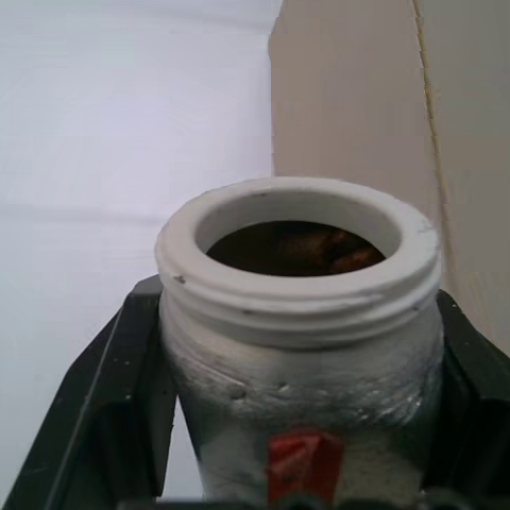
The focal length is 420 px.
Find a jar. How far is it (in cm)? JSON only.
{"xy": [335, 355], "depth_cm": 5.5}
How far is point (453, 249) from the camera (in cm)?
24.5
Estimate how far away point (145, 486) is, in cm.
6.6
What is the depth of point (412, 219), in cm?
6.4
